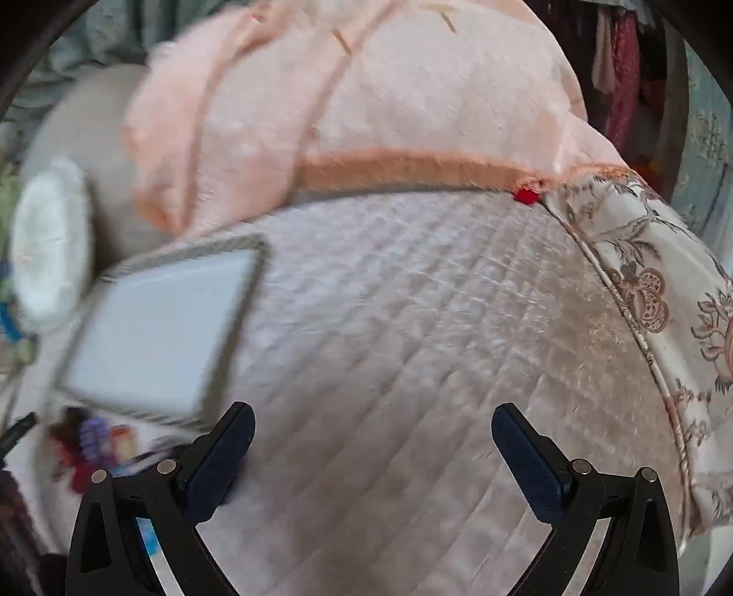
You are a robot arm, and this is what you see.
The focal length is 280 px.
Prompt: What distance separates the spot at pixel (561,141) from the camera?
Response: 36 centimetres

Prompt: Estimate depth: the spot at pixel (534,368).
Response: 19 centimetres

Prompt: Between the spot at pixel (298,527) and the spot at pixel (354,444), which is nearer the lens?
Response: the spot at pixel (298,527)

Prompt: Straight-line distance, the spot at pixel (534,368) to the spot at pixel (533,157)?
Response: 41 centimetres

Prompt: Estimate the real-world distance between the spot at pixel (538,224) and the spot at pixel (354,444).
Response: 42 centimetres

Prompt: Where along the depth axis is the spot at pixel (538,224), counting from the camera?
Response: 37 centimetres

Prompt: Say the depth of the spot at pixel (142,417).
Response: 18 centimetres

Prompt: Less than 20 centimetres between the lens and the spot at pixel (533,157)? Answer yes or no.
Response: no

